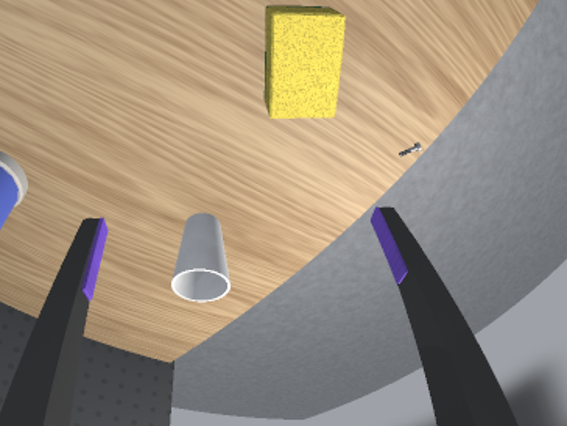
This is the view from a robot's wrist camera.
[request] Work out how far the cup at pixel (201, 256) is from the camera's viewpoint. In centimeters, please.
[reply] Estimated at 37.7 cm.
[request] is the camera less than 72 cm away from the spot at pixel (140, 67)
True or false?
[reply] True
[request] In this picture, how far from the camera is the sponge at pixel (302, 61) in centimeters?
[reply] 28.3 cm or so.
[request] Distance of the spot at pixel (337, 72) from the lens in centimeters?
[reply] About 29.6 cm.
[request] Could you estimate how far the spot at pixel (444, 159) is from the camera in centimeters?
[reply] The spot at pixel (444, 159) sits about 169.8 cm away.
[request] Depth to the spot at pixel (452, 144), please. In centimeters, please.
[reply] About 163.6 cm.
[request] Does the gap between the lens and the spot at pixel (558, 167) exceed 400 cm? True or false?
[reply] False
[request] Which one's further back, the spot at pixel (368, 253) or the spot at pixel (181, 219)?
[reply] The spot at pixel (368, 253) is further.
